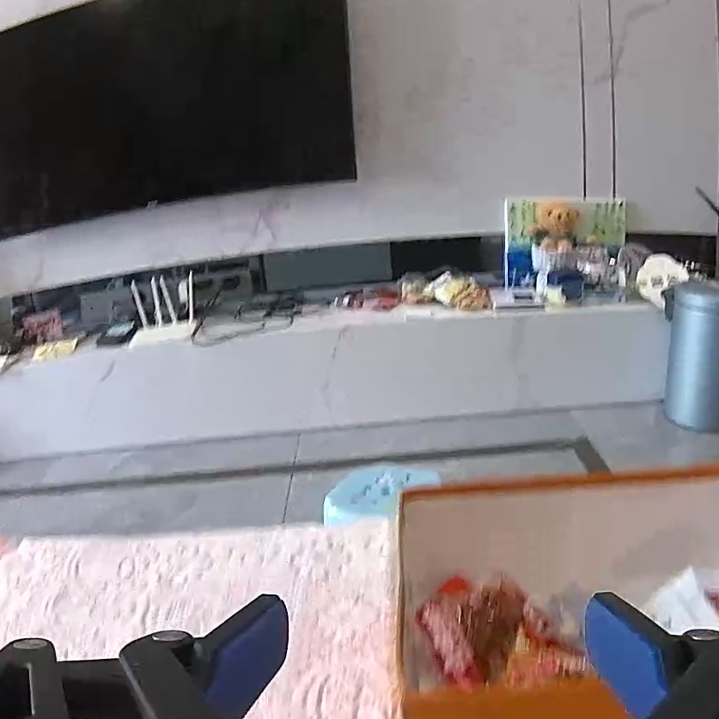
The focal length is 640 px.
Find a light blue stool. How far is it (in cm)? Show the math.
Location: (373, 489)
Edges: (324, 500), (440, 481)
Size in the image = sqrt((440 - 324)^2 + (500 - 481)^2) = 118 px
Physical size ≈ 22.7 cm
Depth = focal length * physical size / size in the image = 640 * 22.7 / 118 = 123.1 cm
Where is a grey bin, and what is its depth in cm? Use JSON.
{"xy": [712, 319], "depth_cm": 157.6}
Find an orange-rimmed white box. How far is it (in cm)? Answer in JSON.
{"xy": [573, 539], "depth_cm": 51.3}
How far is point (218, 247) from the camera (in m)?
1.795
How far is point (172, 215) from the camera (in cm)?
172.3
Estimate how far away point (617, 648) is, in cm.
11.9
